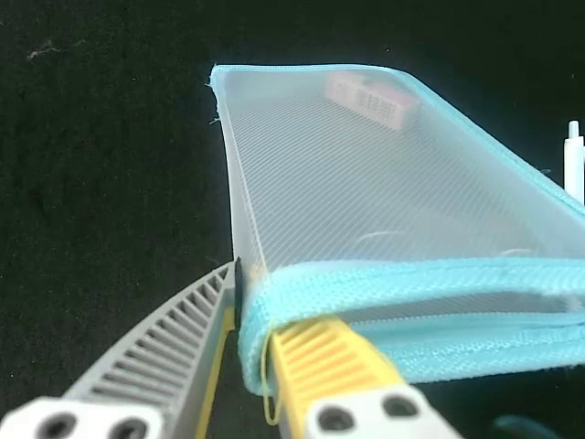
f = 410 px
The range from the camera to the surface at 487,352 is 13.0 cm.
The surface at 370,104 lies at roughly 24.6 cm from the camera.
The surface at 182,130 appears at a camera distance of 27.8 cm.
Along the camera's viewing axis, the small pink-and-white block at 370,95 is 24.9 cm out.
